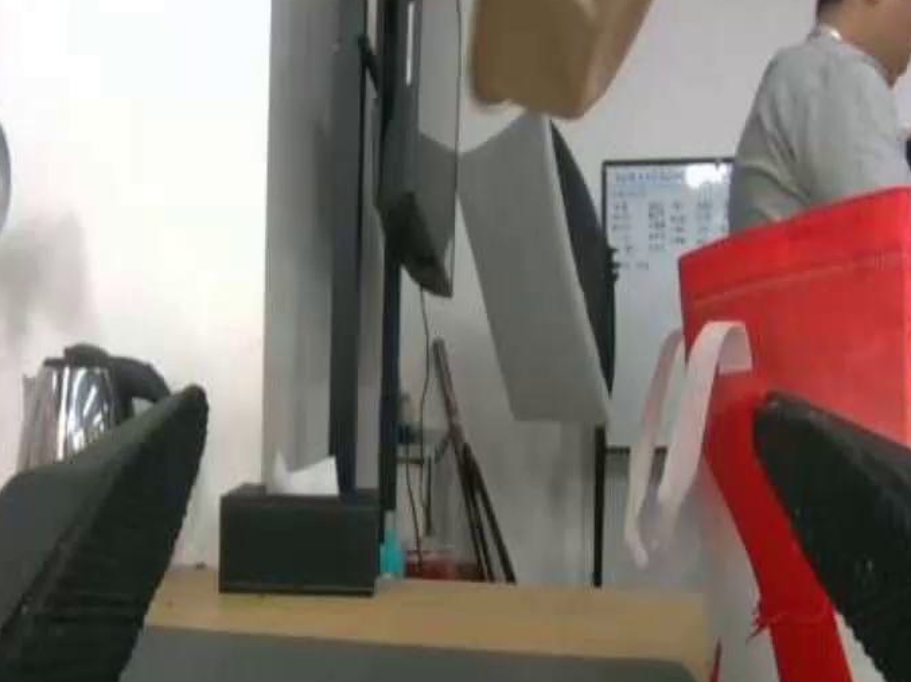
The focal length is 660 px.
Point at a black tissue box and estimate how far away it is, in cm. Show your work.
Pixel: (285, 542)
Edges: (220, 538), (376, 541)
Size in pixels = √((376 - 220)² + (541 - 538)²) = 156 px
Actual size ≈ 20.0 cm
Depth = focal length × actual size / size in pixels = 660 × 20.0 / 156 = 84.6 cm
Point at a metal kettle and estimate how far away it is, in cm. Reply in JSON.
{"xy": [84, 392], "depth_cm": 85.6}
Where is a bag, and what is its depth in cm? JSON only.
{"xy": [904, 307], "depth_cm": 31.7}
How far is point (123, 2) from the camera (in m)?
0.97
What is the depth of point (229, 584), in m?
0.85
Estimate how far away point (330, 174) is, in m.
1.26
